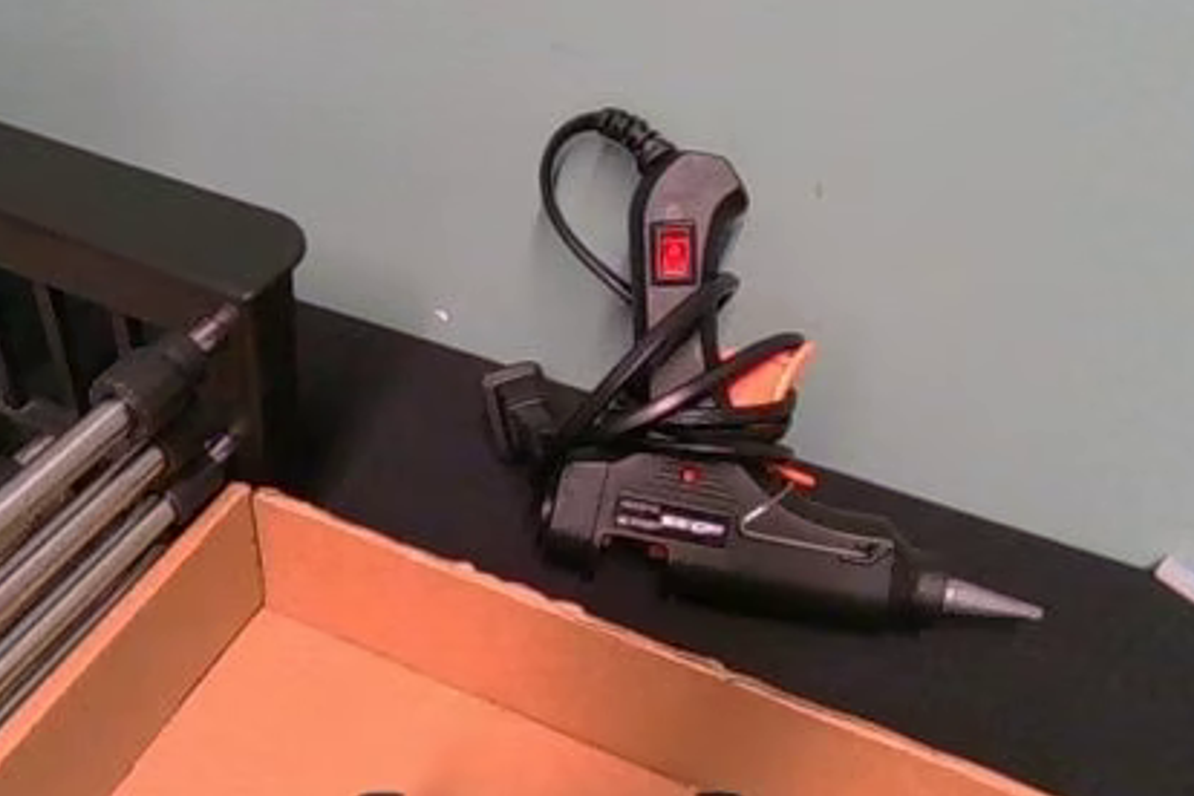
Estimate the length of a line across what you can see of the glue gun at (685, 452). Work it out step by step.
Physical size ≈ 7.8 cm
Edge pixels: (547, 549), (802, 371)
Size in the image = sqrt((802 - 547)^2 + (549 - 371)^2) = 311 px
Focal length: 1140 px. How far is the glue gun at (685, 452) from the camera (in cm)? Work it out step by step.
Distance = focal length * physical size / size in the image = 1140 * 7.8 / 311 = 28.6 cm
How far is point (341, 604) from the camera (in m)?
0.268
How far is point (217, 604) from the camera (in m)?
0.260
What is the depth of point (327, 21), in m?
0.312
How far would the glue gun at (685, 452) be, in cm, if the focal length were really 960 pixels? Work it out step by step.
Distance = focal length * physical size / size in the image = 960 * 7.8 / 311 = 24.1 cm
